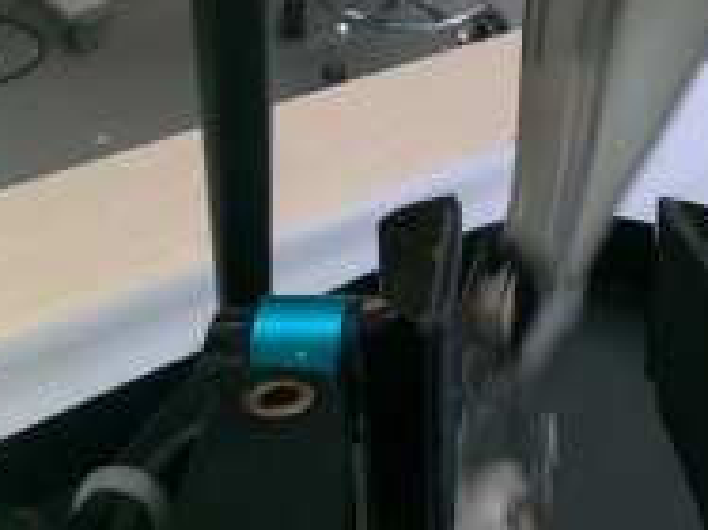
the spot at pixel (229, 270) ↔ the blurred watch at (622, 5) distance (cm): 10.9
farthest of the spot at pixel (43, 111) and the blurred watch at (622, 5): spot at pixel (43, 111)
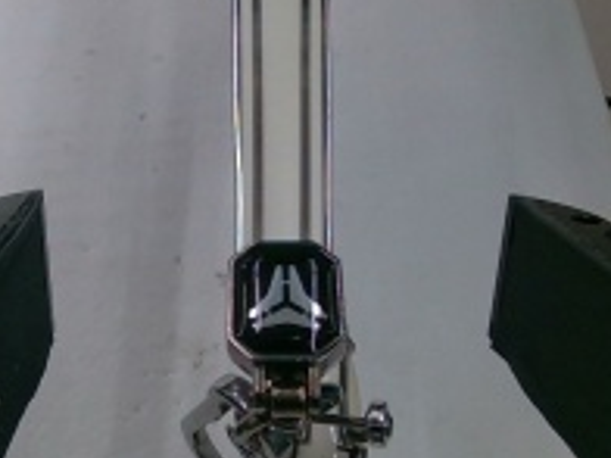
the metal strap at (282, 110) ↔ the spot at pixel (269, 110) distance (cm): 0.2
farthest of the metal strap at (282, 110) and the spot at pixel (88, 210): spot at pixel (88, 210)
